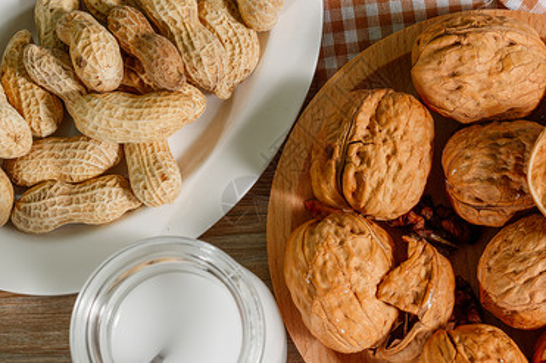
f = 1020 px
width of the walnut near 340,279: 1.2 inches
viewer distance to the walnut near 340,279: 11.4 inches
